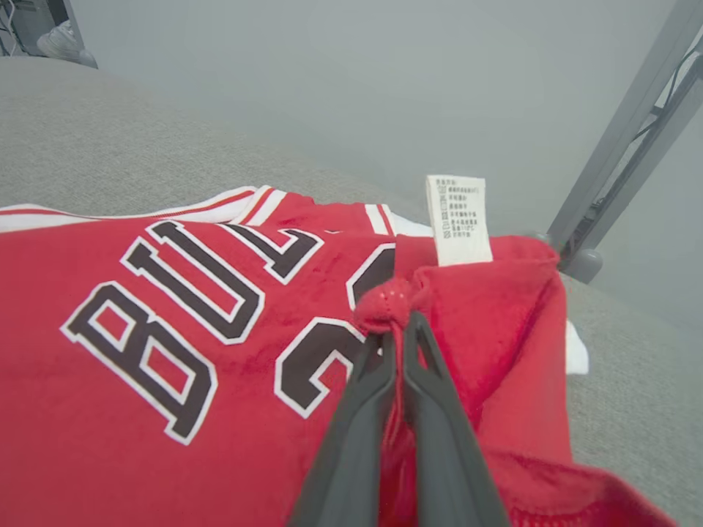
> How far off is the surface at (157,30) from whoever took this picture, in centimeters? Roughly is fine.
Approx. 69 centimeters
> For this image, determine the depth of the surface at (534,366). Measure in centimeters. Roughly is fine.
Approx. 12 centimeters
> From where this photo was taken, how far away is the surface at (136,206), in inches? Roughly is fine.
Approx. 9 inches
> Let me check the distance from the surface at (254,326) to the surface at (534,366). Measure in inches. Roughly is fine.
Approx. 4 inches
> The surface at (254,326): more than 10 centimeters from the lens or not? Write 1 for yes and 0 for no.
1
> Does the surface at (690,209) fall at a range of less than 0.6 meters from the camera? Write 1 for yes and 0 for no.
1
